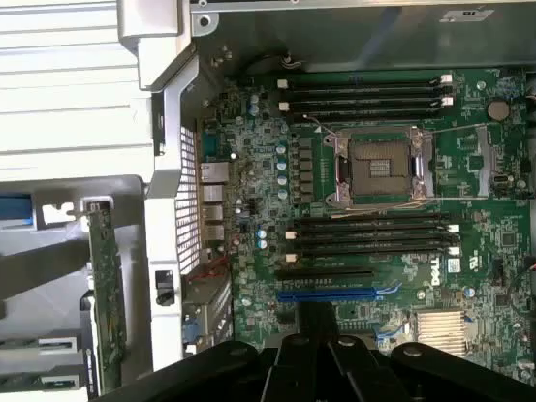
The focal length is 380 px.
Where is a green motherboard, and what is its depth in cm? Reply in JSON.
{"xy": [381, 205], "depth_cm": 35.6}
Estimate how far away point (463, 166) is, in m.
0.355
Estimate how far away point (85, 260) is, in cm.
37.5
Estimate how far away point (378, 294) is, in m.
0.352
